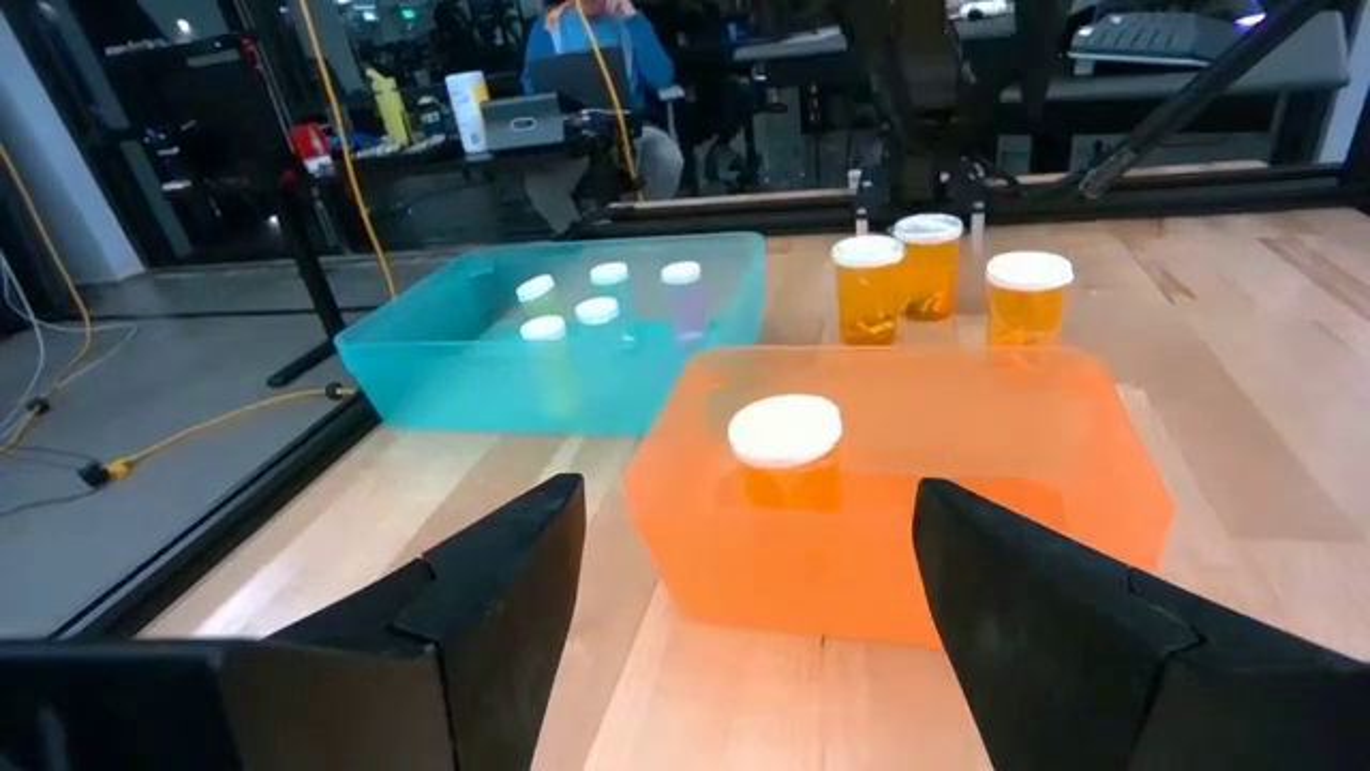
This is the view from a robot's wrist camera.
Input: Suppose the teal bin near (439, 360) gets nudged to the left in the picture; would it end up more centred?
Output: no
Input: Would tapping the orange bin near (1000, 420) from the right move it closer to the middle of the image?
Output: yes
